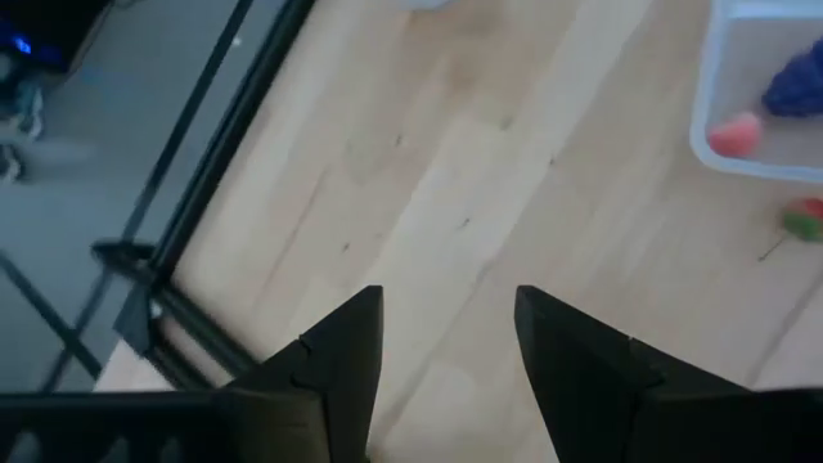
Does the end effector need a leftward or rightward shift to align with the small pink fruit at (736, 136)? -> right
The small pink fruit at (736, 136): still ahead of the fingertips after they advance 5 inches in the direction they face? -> yes
